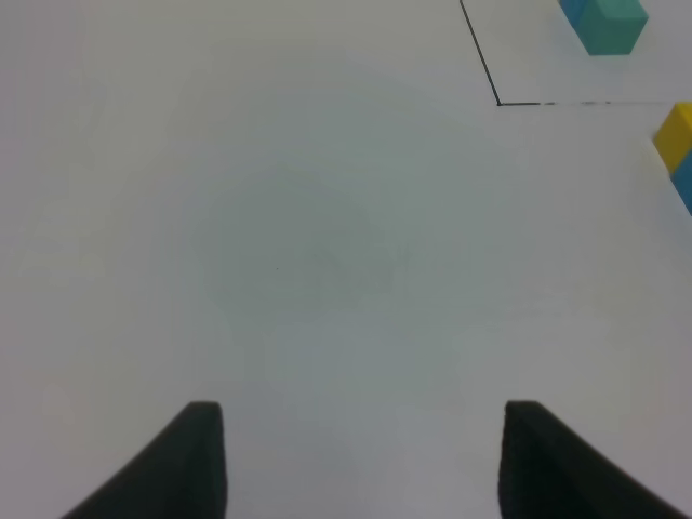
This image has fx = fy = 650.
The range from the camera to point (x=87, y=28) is 0.571 meters.
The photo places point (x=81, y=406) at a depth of 0.359 meters.
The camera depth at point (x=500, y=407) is 0.375 meters.
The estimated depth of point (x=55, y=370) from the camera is 0.371 meters.
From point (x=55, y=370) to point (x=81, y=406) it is 0.029 meters.
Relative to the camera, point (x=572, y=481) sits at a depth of 0.091 meters.
